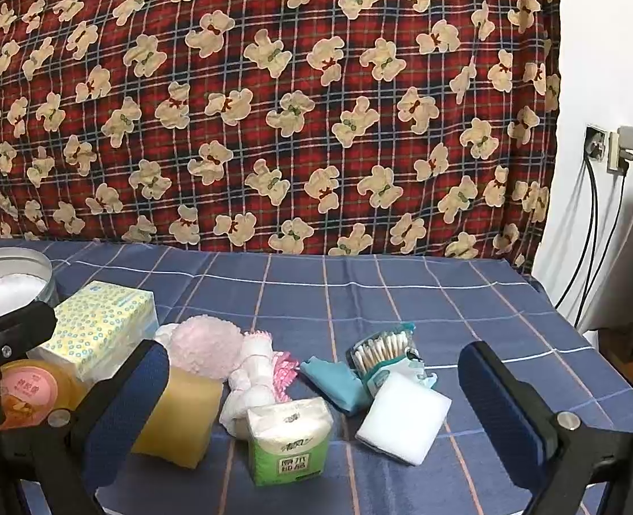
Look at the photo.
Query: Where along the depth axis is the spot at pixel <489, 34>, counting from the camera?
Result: 18.2 inches
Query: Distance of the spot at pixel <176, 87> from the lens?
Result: 18.2 inches
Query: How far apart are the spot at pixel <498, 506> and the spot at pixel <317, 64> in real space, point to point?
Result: 22.6 inches
